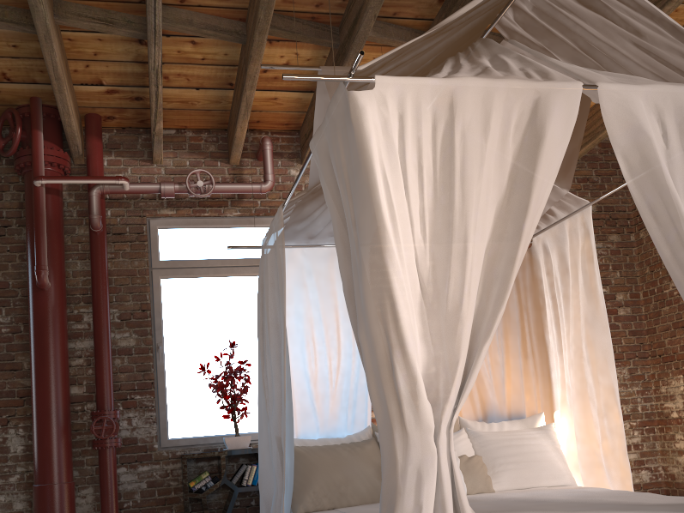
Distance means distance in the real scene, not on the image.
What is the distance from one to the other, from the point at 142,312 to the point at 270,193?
54.6 inches

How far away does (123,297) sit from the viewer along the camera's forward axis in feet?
18.7

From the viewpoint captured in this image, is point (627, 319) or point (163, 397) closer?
point (163, 397)

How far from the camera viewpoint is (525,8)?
11.1 ft

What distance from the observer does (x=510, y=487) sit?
14.2ft

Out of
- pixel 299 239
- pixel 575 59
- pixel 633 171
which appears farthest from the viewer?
pixel 299 239

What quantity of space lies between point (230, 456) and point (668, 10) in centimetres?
413

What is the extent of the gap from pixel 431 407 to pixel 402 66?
136cm

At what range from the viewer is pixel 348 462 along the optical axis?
4.23m

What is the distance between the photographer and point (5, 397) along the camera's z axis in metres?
5.35

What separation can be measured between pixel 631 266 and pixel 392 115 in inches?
191

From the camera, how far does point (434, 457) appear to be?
7.72 ft

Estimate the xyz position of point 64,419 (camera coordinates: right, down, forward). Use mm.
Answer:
(-1918, 1122, 5154)

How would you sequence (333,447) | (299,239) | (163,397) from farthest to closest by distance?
(163,397)
(299,239)
(333,447)

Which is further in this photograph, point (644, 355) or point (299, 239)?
point (644, 355)

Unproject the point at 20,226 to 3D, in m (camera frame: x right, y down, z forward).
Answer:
(-2.38, -0.22, 5.67)

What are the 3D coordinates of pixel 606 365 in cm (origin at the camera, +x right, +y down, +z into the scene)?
(152, 62, 430)

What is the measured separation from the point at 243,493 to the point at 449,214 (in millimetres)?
3695

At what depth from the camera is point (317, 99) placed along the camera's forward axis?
3819 millimetres

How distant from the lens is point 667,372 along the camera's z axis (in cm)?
636

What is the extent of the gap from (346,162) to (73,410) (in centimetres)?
365

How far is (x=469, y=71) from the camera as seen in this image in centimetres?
307

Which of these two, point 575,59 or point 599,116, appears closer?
point 575,59
